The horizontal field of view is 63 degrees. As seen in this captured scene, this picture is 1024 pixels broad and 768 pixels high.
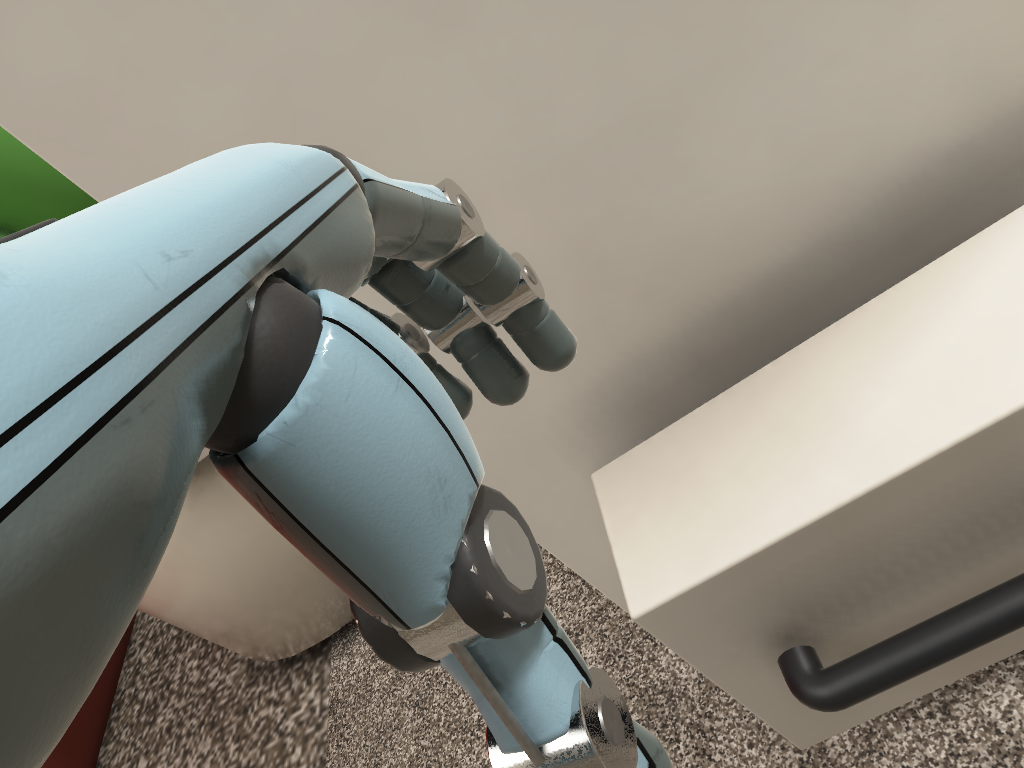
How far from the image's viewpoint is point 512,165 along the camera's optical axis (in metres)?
0.324

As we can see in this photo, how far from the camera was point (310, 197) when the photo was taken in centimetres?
12.7

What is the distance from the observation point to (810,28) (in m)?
0.305

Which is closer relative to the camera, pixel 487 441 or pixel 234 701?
pixel 487 441

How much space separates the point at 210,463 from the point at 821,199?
69.7 centimetres

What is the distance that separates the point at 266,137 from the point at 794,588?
0.861ft

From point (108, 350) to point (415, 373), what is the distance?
46 millimetres

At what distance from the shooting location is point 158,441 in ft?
0.248

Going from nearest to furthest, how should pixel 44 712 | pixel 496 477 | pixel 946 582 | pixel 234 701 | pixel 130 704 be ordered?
1. pixel 44 712
2. pixel 946 582
3. pixel 496 477
4. pixel 234 701
5. pixel 130 704

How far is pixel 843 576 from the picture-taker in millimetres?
319

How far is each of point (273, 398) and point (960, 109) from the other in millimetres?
331

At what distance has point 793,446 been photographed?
31.9 cm

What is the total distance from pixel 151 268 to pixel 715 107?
276 millimetres

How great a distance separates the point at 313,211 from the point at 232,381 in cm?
3.8

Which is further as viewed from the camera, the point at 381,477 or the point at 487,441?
the point at 487,441

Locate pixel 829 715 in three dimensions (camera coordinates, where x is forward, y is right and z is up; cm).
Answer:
(38.8, 14.9, -15.5)

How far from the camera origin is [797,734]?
1.299 feet

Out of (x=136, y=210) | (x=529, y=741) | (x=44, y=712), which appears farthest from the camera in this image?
(x=529, y=741)

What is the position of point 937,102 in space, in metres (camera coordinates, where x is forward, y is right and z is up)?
(0.330, 0.170, 0.112)

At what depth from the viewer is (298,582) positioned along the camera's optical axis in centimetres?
96.4

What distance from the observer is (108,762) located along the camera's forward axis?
1.228m

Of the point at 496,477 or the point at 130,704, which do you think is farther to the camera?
the point at 130,704

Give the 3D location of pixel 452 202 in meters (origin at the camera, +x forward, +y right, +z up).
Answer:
(0.201, -0.014, 0.044)
